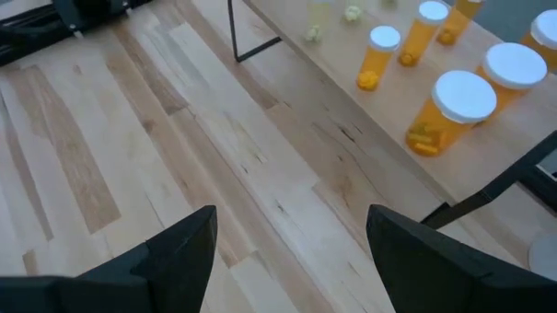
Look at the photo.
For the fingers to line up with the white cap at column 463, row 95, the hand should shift 139 millimeters to the right.
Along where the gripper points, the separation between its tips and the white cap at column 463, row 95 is 133 millimeters.
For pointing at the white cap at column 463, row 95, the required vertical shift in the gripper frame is up.
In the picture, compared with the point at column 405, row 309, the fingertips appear higher.
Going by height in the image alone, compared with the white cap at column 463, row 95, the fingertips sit lower.
